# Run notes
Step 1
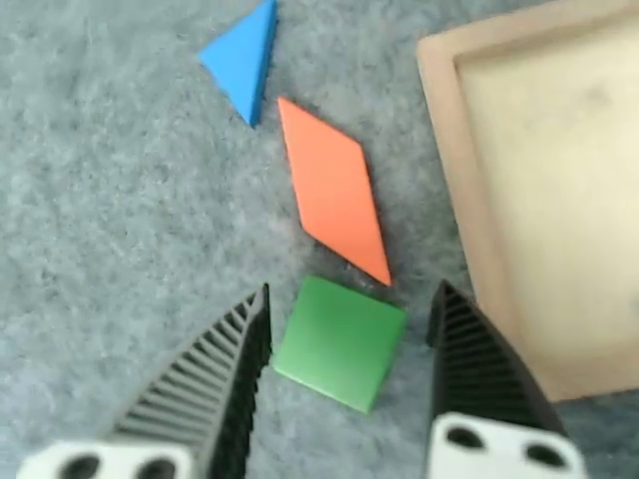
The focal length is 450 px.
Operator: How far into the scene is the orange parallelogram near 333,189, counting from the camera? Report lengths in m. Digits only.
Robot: 0.151
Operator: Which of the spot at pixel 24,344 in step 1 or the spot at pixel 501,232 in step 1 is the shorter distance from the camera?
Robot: spot at pixel 501,232 in step 1
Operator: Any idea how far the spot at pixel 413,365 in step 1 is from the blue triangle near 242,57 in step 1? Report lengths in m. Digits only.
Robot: 0.124
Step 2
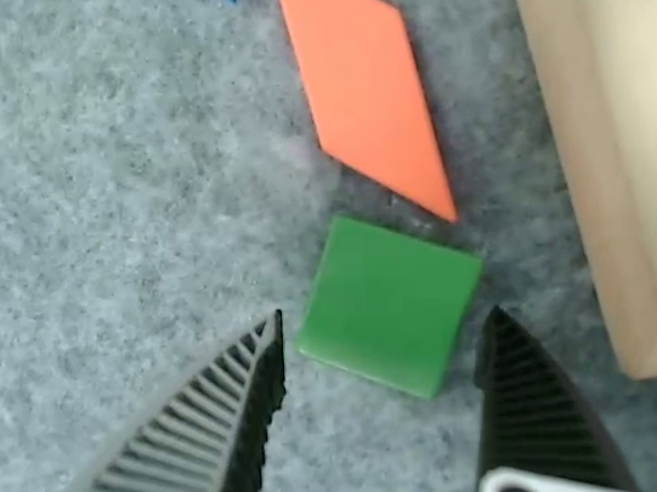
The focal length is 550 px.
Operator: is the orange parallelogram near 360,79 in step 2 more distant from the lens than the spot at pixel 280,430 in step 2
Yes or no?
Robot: no
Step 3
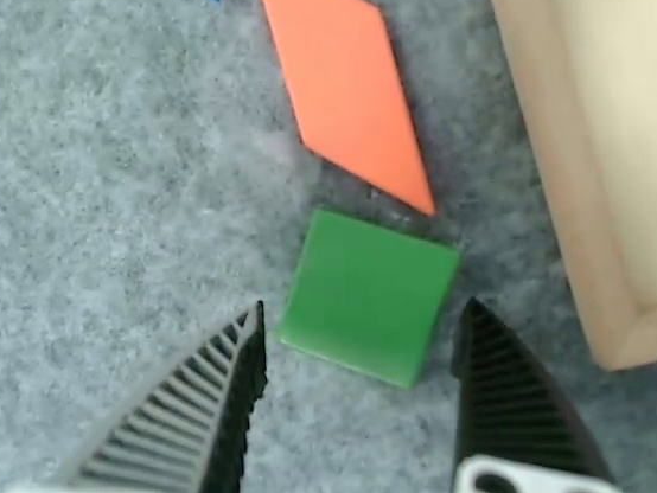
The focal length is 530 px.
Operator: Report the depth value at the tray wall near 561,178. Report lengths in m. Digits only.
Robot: 0.118
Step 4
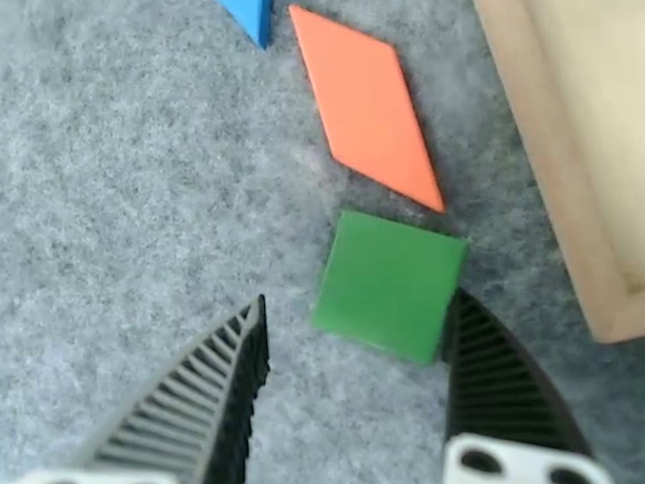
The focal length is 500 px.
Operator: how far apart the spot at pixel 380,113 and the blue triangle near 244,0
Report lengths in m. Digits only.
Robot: 0.056
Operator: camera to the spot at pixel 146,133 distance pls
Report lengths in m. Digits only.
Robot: 0.168
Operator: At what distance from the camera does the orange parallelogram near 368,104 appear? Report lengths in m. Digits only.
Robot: 0.141
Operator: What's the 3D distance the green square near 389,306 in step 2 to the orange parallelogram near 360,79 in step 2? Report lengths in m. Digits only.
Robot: 0.052
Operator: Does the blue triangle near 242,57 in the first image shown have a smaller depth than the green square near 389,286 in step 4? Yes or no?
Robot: no
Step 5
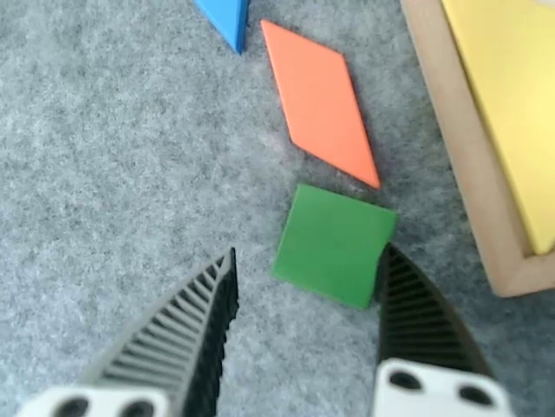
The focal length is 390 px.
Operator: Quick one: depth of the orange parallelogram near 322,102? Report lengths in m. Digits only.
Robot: 0.138
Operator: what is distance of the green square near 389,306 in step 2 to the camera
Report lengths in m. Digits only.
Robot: 0.126
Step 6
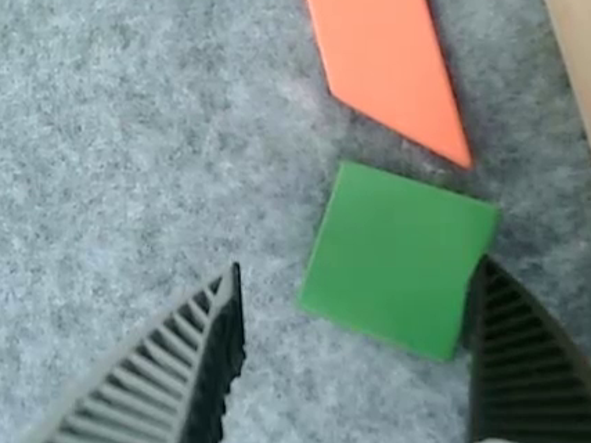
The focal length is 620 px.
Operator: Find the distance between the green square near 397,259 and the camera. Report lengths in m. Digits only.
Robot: 0.135
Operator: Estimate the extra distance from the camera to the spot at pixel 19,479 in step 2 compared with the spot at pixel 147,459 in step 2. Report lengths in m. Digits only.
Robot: 0.077
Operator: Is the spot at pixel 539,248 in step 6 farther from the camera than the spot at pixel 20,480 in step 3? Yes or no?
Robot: no
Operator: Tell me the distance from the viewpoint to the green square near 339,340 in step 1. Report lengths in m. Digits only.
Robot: 0.146
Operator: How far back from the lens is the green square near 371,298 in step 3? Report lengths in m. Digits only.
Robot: 0.126
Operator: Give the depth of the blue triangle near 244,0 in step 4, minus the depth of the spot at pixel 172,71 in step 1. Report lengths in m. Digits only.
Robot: -0.024
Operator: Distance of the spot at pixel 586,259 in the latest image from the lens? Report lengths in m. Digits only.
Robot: 0.134
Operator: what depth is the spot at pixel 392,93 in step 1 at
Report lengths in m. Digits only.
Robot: 0.160
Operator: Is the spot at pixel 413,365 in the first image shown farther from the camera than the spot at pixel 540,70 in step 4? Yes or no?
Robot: yes
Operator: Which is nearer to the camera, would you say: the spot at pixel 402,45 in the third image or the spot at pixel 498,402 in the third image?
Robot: spot at pixel 498,402 in the third image
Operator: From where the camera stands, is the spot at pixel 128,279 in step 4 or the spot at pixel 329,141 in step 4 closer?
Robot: spot at pixel 329,141 in step 4
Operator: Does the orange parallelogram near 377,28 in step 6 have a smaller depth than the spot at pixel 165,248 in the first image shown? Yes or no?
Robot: yes
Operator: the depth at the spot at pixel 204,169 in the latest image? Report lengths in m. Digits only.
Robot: 0.158
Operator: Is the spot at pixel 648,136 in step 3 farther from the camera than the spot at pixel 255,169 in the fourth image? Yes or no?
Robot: no
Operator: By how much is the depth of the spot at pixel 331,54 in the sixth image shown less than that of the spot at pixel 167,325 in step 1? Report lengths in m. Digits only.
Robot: 0.028
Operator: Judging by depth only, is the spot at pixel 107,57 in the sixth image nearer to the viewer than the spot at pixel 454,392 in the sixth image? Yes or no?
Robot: no
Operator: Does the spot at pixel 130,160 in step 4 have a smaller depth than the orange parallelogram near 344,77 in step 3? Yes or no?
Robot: no
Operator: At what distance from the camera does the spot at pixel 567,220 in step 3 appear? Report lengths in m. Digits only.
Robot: 0.119
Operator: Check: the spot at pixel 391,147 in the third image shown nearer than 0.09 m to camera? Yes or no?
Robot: no
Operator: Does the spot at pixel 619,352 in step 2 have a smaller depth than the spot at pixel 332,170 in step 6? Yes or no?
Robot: yes
